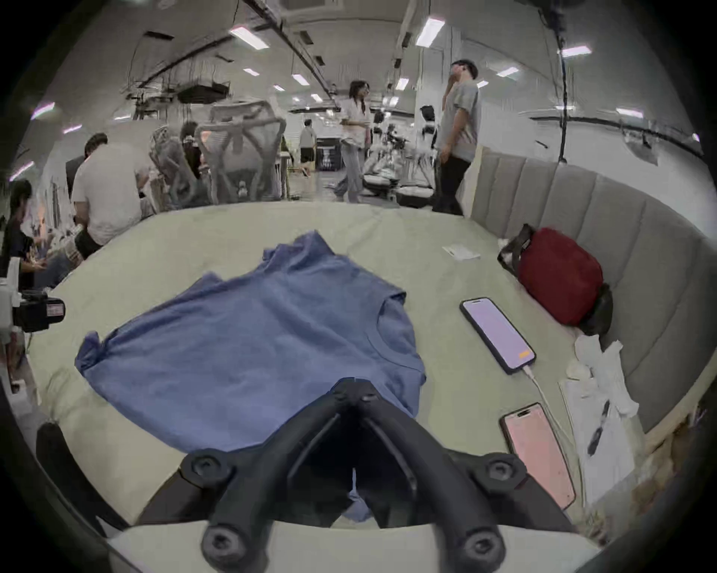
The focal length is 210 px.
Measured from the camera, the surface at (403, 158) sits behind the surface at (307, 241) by 106.1 inches.
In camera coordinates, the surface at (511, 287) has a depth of 16.7 inches.
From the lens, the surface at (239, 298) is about 12.9 inches away.
